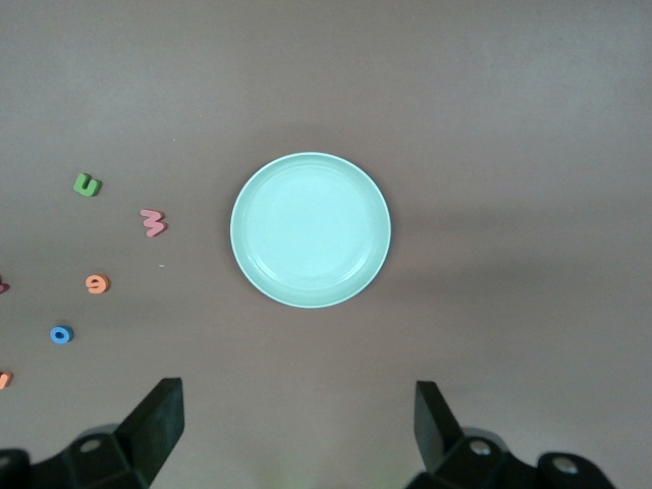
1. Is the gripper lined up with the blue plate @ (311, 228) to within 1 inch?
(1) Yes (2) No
(2)
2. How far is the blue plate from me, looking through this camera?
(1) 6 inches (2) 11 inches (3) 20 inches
(3)
